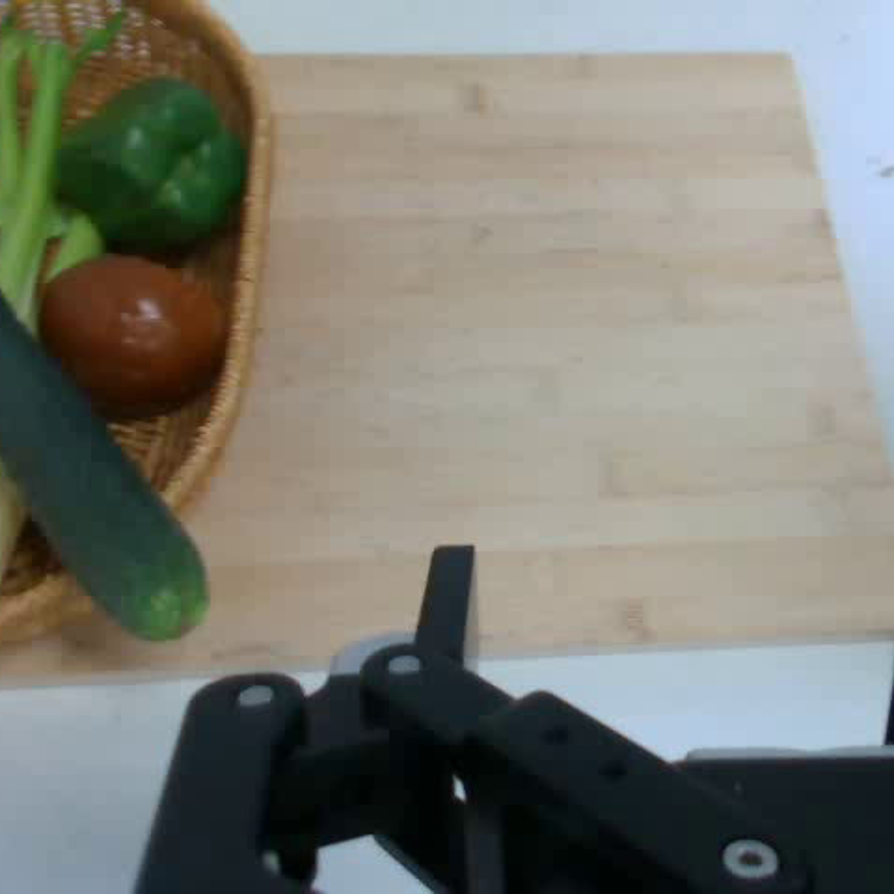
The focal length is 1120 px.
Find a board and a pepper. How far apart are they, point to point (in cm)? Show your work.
Board: at (557, 356), depth ≈ 56.1 cm
Pepper: at (153, 164), depth ≈ 49.0 cm
Difference across the image ≈ 19.1 cm
Depth difference = 56.1 − 49.0 = 7.1 cm
Straight-line distance = √(difference across the image² + depth difference²) = √(19.1² + 7.1²) = 20.4 cm
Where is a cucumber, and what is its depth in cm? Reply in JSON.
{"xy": [64, 466], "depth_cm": 39.4}
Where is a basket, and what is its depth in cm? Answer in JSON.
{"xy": [224, 401], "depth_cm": 44.9}
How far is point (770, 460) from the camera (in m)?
0.544
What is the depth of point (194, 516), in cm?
50.6
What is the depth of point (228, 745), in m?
0.119
